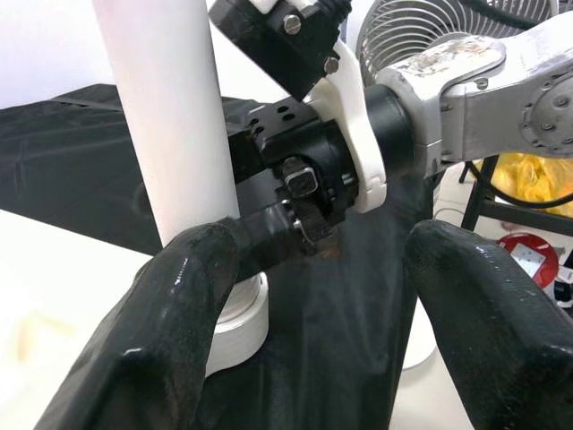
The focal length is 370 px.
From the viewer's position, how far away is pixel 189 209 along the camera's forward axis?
145 mm

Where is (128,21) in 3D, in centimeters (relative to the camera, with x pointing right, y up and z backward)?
(-5.1, 6.0, -11.3)

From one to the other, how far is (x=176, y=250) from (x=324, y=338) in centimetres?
16.3

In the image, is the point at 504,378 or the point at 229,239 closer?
the point at 504,378

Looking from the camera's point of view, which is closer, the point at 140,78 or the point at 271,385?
the point at 140,78

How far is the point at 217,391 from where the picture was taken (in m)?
0.194

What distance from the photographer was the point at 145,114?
0.429 feet

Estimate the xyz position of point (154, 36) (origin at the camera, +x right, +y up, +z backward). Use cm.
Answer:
(-4.4, 5.6, -11.6)

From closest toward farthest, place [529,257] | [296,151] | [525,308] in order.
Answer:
[525,308]
[296,151]
[529,257]

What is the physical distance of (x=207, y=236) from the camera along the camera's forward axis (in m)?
0.087

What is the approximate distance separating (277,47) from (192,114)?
3.8 centimetres

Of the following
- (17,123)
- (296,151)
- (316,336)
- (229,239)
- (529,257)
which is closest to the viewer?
(229,239)

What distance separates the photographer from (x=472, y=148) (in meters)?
0.173

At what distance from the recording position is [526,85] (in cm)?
15.5

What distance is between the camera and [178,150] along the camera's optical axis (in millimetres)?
136

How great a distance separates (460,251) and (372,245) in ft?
0.695

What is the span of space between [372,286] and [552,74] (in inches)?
6.11

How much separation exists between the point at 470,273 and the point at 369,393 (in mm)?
147

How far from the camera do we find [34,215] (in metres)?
0.346

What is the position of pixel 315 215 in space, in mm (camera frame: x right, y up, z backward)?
(10, -1, -154)

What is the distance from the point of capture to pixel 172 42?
118 millimetres

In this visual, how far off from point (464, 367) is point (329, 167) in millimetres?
95

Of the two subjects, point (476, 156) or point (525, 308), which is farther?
point (476, 156)
